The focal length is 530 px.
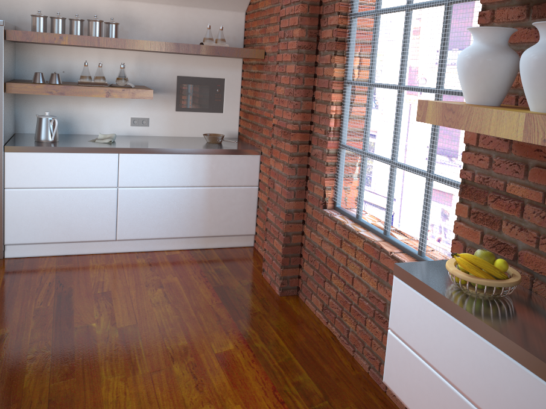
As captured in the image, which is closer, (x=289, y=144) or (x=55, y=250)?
(x=289, y=144)

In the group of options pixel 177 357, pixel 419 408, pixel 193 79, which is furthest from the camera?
pixel 193 79

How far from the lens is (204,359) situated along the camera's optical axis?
293 centimetres

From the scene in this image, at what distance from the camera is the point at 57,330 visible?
3107 mm

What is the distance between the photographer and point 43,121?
4.08m

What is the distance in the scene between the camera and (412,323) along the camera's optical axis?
76.0 inches

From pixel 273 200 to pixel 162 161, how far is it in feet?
3.37

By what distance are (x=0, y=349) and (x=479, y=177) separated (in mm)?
2520

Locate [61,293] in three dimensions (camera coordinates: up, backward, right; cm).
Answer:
(-58, -357, -139)

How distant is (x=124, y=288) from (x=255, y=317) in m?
0.95

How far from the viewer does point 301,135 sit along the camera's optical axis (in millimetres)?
3514

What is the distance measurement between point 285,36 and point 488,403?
2.66 metres

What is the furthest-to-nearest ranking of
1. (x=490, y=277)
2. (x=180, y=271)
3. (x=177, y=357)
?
(x=180, y=271)
(x=177, y=357)
(x=490, y=277)

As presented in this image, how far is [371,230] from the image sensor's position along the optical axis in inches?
118

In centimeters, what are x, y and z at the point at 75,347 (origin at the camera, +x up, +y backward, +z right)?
(-76, -295, -106)

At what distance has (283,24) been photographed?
11.7 feet

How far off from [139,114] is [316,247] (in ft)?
7.40

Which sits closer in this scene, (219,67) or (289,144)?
(289,144)

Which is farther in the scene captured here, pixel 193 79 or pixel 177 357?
pixel 193 79

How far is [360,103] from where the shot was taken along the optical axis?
3000mm

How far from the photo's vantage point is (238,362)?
2928mm

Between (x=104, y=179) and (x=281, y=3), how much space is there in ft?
6.29

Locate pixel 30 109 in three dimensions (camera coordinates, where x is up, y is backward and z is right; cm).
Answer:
(81, -446, -208)
